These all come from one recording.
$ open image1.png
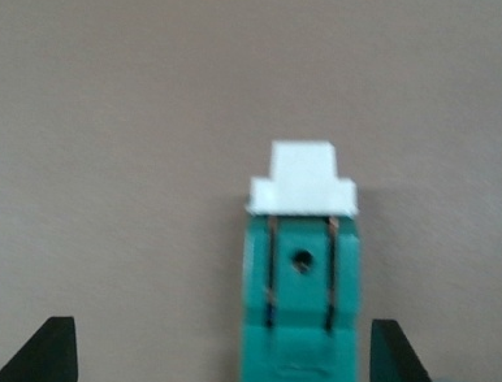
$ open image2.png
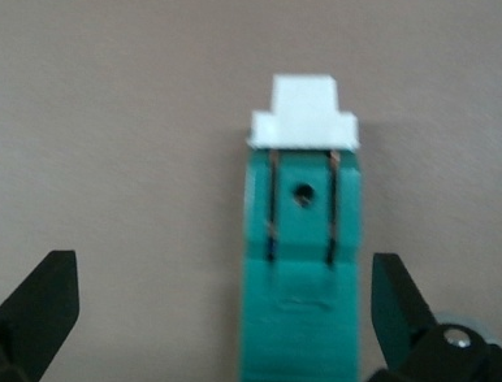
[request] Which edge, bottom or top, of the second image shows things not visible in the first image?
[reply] bottom
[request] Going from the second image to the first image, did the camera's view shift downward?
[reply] no
